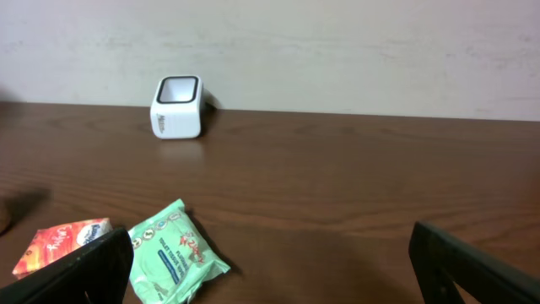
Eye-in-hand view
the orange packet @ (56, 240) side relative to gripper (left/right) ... Left
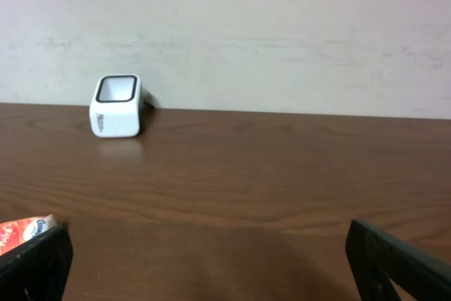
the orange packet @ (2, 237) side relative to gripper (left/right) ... Left
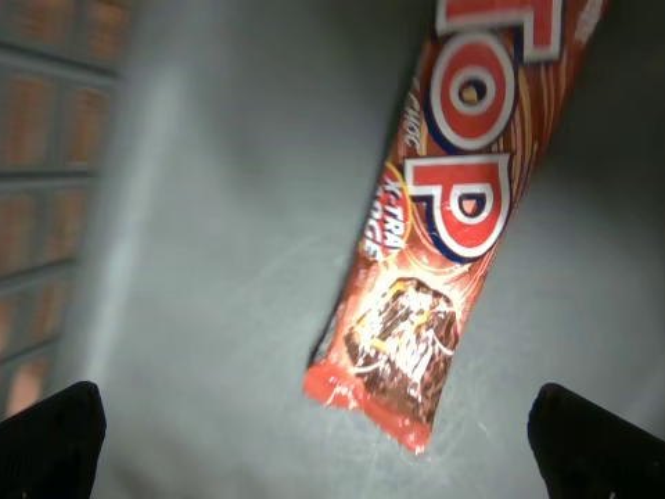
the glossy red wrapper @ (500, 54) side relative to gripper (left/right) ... Right
